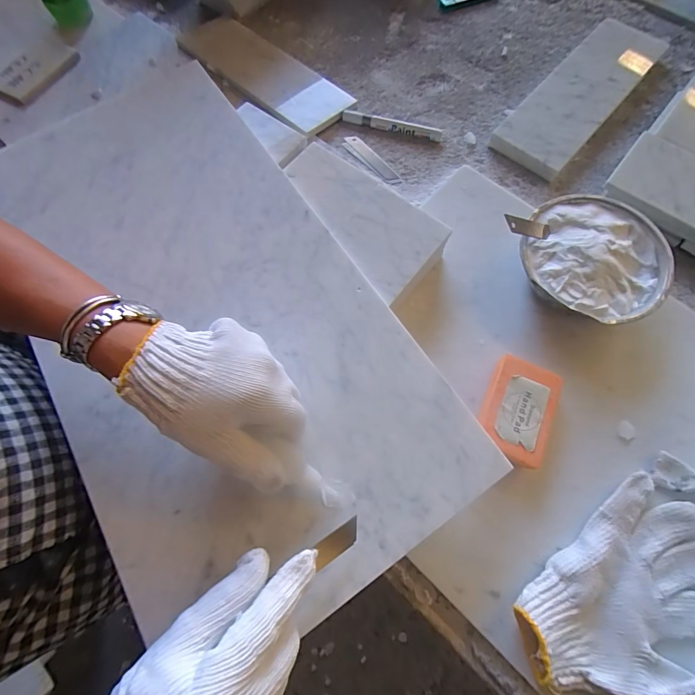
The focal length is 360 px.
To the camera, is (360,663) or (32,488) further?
(360,663)

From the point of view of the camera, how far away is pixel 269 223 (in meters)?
0.38

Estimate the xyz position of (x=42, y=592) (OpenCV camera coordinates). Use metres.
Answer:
(-0.273, 0.218, 0.340)

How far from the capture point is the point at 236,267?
363mm

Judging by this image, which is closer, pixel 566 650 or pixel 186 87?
pixel 566 650

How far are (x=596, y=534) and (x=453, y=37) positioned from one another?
678 mm

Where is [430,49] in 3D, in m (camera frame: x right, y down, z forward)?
(0.129, -0.462, 0.524)

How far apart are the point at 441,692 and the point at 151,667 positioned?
1080 millimetres

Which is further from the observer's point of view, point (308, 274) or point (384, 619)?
point (384, 619)

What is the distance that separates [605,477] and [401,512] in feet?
0.66

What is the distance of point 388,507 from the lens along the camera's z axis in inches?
11.52

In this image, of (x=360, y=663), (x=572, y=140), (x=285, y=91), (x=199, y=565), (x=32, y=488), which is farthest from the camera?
(x=360, y=663)

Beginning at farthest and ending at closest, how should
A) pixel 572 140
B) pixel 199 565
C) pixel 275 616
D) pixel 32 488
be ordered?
pixel 572 140 > pixel 32 488 > pixel 199 565 > pixel 275 616

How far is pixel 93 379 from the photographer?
340mm

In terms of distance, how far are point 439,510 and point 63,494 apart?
1.138 ft

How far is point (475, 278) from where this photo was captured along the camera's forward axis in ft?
1.33

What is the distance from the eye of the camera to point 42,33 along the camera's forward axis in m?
0.57

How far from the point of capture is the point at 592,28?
488 mm

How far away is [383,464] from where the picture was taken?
0.30 meters

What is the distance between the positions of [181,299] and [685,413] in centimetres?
51.3

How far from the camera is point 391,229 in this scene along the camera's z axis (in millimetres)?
382

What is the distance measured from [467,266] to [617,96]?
1.038 feet

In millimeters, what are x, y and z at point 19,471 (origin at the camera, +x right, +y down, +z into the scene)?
(-286, 107, 327)
